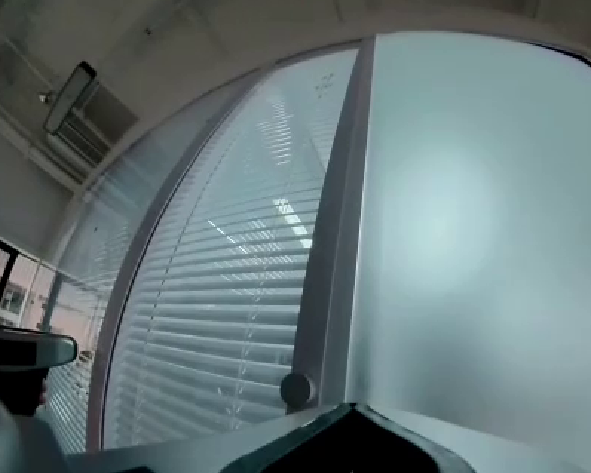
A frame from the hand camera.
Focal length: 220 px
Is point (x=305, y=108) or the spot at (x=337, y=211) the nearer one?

The closer one is the spot at (x=337, y=211).

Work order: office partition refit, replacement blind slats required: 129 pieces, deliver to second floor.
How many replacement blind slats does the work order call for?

129 pieces

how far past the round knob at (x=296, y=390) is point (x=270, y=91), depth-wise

Around 0.541m deeper.

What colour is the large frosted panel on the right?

It is a pale blue-green.

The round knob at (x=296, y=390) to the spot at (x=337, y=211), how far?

I get 0.197m.

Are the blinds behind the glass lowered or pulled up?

The blinds are lowered, covering much of the glass.

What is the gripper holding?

Nothing that can be seen.

